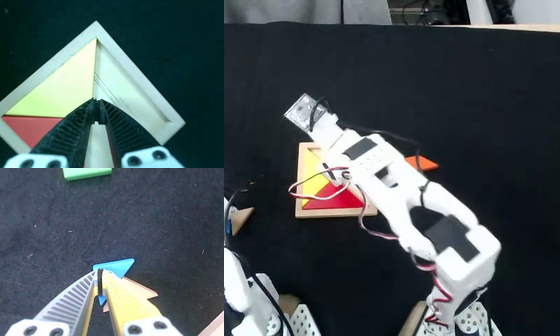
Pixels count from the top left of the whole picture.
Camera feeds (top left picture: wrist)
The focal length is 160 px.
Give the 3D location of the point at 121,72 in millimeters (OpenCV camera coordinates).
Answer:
(9, -11, 144)

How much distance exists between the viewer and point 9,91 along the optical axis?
0.134m

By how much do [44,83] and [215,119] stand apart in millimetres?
162

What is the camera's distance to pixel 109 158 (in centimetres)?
14.7

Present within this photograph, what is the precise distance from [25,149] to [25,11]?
114 mm

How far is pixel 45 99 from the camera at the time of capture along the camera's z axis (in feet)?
0.442

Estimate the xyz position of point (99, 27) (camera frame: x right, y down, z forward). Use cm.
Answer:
(-1.1, -4.8, 13.8)

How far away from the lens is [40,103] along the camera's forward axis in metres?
0.134

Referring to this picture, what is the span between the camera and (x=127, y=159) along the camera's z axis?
2.96 inches

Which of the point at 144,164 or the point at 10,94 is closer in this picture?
the point at 144,164

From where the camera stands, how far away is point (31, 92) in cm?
13.4

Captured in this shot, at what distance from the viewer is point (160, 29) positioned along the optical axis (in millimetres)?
149

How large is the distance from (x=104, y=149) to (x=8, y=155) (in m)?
0.081

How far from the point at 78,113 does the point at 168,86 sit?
8.7cm

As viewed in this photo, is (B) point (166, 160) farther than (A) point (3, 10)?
No

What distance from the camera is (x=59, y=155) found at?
0.255 ft
